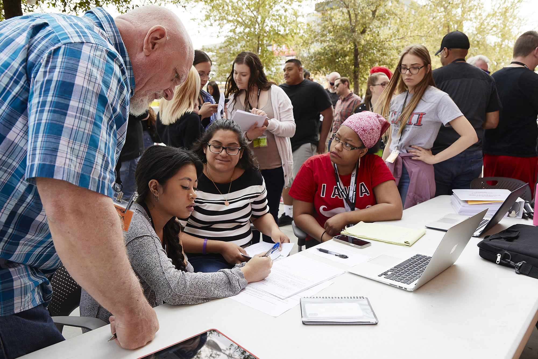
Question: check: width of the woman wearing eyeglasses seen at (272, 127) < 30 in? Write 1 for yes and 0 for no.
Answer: 1

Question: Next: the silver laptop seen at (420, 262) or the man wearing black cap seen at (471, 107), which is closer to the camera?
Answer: the silver laptop

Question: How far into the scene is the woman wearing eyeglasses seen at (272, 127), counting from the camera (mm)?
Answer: 2592 mm

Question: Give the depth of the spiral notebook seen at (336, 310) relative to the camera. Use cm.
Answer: 122.9 cm

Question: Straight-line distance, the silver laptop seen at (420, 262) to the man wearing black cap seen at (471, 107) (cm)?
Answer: 140.1 cm

